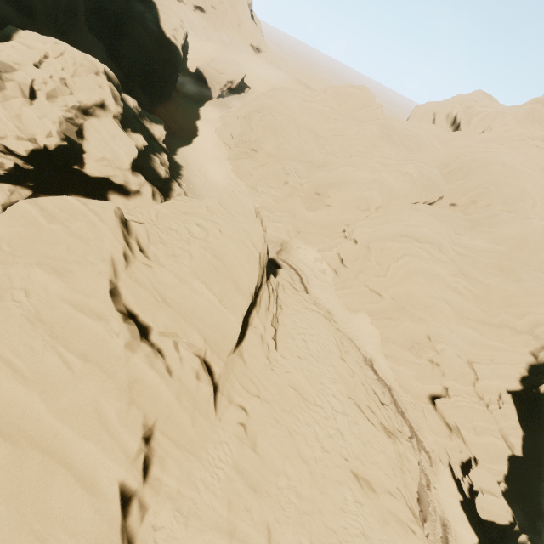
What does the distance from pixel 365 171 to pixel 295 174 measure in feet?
28.6

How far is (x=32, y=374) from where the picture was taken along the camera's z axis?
7434 mm

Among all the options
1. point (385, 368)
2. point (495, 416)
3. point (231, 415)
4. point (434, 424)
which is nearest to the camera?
point (231, 415)

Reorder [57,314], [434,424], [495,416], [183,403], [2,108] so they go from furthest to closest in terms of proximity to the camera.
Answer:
[434,424] > [495,416] > [2,108] > [183,403] > [57,314]

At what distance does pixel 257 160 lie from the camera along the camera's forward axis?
3888cm

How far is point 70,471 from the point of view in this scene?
23.5 feet

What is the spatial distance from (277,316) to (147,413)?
30.6 feet

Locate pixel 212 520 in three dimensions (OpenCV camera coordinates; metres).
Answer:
(-1.83, 7.68, 8.41)

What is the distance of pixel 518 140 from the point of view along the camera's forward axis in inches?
1284

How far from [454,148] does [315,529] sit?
41.9 m

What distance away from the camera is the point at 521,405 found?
19516 millimetres

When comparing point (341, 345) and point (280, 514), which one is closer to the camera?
point (280, 514)

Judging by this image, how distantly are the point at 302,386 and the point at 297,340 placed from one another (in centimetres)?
263

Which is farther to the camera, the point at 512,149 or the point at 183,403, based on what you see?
the point at 512,149

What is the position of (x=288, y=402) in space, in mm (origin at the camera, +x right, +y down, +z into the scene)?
(804, 6326, 13188)

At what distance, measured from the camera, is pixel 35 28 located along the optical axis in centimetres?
2538

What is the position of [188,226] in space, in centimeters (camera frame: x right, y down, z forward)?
(-385, -209, 1250)

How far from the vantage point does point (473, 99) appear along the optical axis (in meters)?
40.9

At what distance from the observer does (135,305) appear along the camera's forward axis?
374 inches

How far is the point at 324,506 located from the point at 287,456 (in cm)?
211

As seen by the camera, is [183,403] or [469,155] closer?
[183,403]

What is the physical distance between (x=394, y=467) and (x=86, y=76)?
34.1m

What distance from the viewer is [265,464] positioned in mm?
10594
